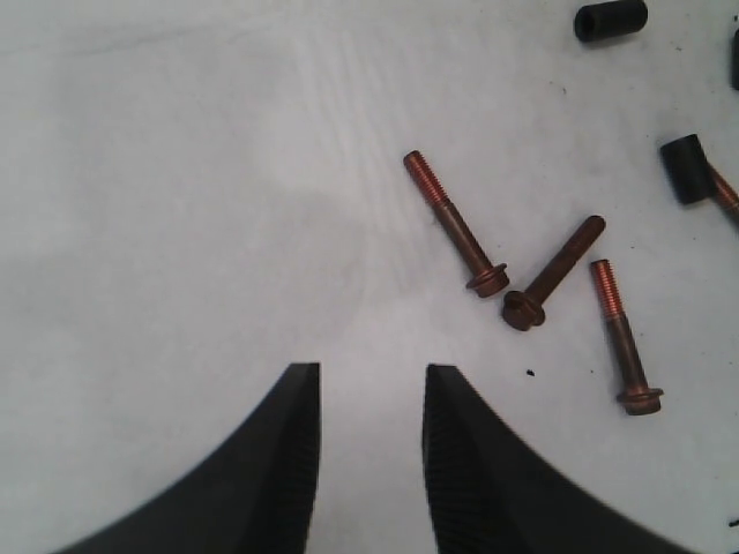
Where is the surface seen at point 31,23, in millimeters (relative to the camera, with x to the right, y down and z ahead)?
(-130, -88, 221)

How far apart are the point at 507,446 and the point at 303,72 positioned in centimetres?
20.5

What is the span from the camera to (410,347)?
0.803 feet

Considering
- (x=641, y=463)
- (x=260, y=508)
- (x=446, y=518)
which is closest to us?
(x=260, y=508)

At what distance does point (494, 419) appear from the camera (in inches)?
3.65

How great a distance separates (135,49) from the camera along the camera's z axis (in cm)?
23.1

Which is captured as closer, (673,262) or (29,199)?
(29,199)

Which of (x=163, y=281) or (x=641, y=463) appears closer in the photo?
(x=163, y=281)

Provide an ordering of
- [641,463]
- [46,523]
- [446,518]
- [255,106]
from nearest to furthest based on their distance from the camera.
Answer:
[446,518] → [46,523] → [255,106] → [641,463]

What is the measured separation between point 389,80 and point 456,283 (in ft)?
0.32

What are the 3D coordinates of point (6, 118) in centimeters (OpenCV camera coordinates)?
(-13.5, -5.0, 21.3)

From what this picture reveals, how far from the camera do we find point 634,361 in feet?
0.87

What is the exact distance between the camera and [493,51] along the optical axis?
0.28 m

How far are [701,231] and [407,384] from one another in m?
0.18

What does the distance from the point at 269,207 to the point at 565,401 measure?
159 millimetres

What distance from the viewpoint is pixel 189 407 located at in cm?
21.5

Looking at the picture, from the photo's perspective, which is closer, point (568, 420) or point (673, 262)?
point (568, 420)

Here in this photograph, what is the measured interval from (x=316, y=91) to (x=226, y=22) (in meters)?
0.05

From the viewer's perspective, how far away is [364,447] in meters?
0.23

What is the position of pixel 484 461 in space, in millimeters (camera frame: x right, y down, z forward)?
(16, 29, 80)

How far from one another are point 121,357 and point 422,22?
7.81 inches

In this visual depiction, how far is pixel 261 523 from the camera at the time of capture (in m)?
0.07

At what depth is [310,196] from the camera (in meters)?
0.24
